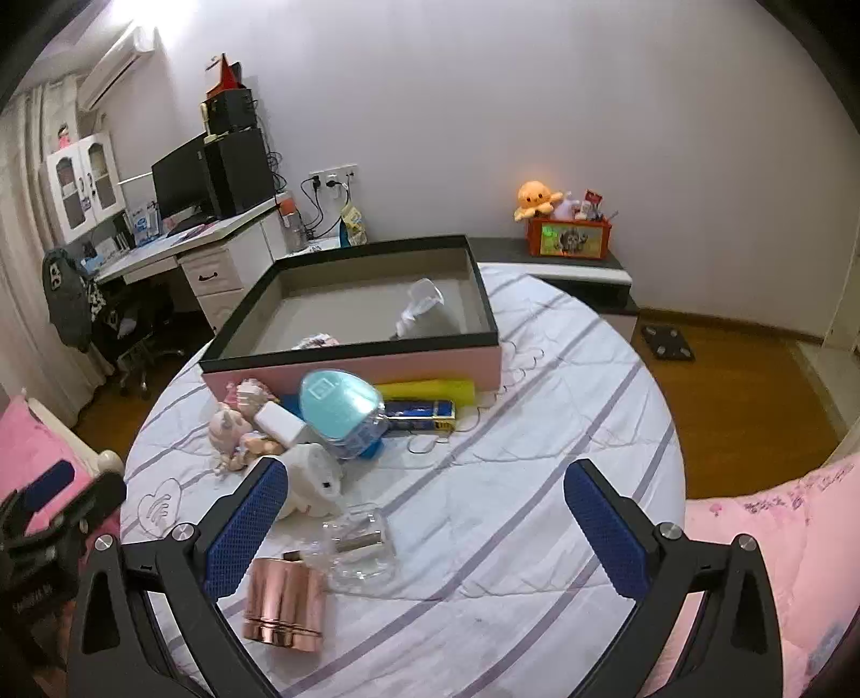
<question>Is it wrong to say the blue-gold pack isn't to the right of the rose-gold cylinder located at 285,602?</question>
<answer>yes</answer>
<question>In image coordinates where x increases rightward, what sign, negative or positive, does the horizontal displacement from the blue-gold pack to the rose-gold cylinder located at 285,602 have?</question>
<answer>negative</answer>
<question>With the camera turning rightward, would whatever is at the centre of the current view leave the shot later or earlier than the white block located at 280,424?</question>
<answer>later</answer>
